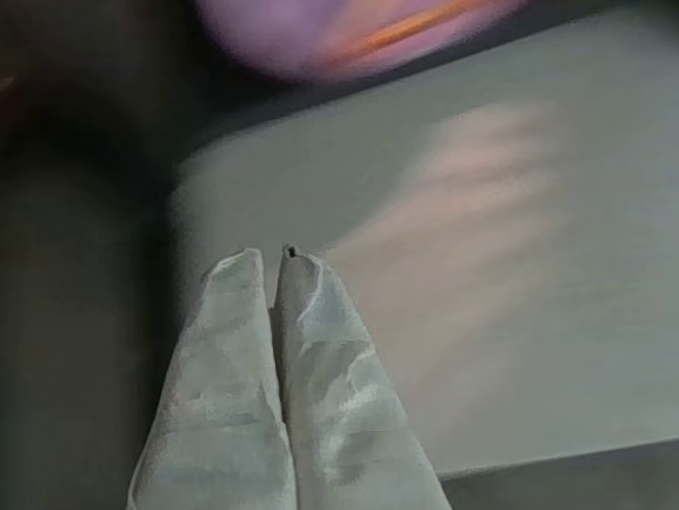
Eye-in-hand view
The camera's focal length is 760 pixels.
(1) i need the depth for the spot at pixel 659,290
Solution: 474 millimetres
(2) For this image, determine the depth of the spot at pixel 263,10.
Solution: 516 millimetres
(3) what is distance of the spot at pixel 8,271 to the camera
Solution: 582 millimetres
(4) At what distance from the camera does the spot at pixel 15,270 appear?
Solution: 580 millimetres
(5) From the camera, how far is the spot at pixel 459,119?
Solution: 523 millimetres
(6) how far apart the spot at pixel 263,10 and the spot at pixel 659,290
Solution: 298 millimetres
